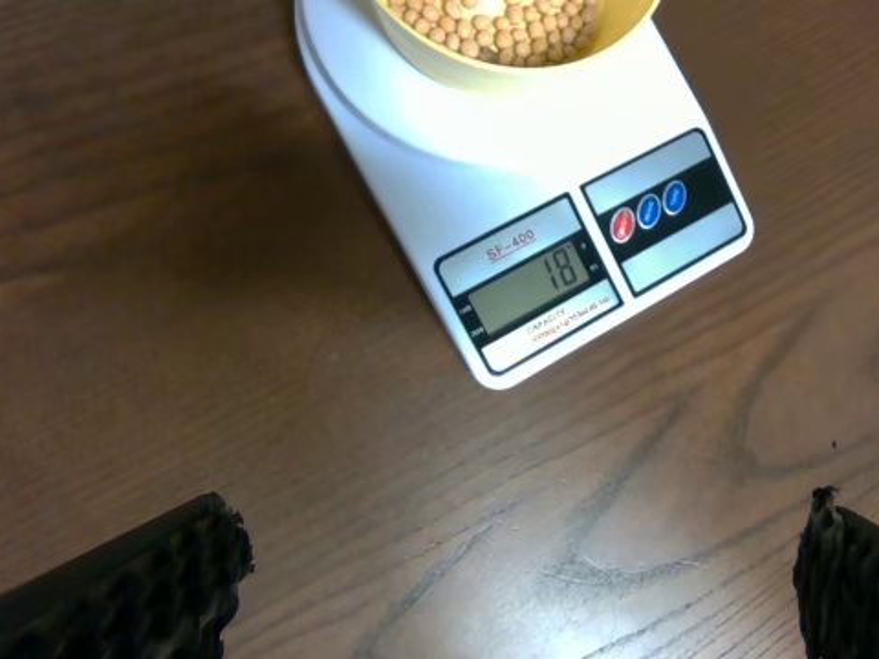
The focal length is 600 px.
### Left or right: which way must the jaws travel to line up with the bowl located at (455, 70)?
left

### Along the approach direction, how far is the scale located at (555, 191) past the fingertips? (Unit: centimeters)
18.7 centimeters

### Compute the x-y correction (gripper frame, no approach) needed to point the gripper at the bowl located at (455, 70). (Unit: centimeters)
left: 2.4 centimeters, then up: 6.2 centimeters

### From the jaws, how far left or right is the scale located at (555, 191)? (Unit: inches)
right: 0.5 inches

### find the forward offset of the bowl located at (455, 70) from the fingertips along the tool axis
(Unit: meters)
0.150 meters

